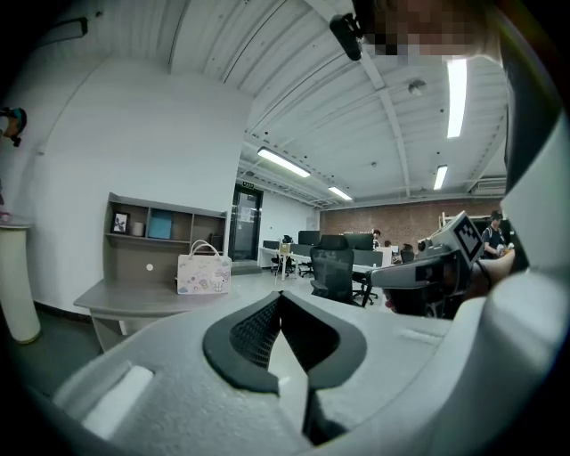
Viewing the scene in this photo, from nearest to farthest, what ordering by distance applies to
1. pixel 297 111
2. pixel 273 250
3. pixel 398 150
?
pixel 297 111 < pixel 398 150 < pixel 273 250

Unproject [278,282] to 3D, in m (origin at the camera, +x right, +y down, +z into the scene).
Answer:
(-0.146, 1.454, 3.319)

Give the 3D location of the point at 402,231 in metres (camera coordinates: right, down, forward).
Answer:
(3.957, 0.143, 3.635)

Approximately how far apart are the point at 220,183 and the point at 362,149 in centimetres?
262.6

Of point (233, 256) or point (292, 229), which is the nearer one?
point (233, 256)

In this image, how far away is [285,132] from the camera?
81.06 inches

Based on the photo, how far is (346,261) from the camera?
4.615ft

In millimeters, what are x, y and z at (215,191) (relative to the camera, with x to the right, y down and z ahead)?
(-603, -319, 1096)

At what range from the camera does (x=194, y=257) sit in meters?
0.77

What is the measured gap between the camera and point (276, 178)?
3598mm

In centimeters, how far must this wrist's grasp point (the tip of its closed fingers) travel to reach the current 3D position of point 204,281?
92.5

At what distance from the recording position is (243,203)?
409.0 cm

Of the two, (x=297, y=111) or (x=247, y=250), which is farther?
(x=247, y=250)

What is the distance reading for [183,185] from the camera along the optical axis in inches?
35.83

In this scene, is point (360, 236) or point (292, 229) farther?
point (292, 229)

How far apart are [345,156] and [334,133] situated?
29.73 inches

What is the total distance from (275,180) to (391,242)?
4368 mm

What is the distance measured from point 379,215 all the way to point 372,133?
11.175ft

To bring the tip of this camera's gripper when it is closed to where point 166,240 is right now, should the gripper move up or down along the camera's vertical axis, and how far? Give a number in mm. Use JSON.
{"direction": "down", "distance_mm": 43}

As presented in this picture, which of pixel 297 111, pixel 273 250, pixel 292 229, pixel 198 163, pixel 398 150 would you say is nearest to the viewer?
pixel 198 163

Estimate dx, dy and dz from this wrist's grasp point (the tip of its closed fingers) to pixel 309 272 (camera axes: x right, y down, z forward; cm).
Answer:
(79.1, 139.3, 391.3)

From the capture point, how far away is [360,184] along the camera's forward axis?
3.74 metres

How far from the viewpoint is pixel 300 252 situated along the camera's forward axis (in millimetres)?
3097

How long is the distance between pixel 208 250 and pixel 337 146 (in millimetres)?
2736

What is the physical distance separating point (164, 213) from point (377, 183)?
15.424ft

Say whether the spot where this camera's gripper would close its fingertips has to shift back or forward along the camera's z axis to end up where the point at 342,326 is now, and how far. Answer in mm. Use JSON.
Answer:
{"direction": "back", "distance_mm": 52}

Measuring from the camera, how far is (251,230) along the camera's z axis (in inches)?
166.85
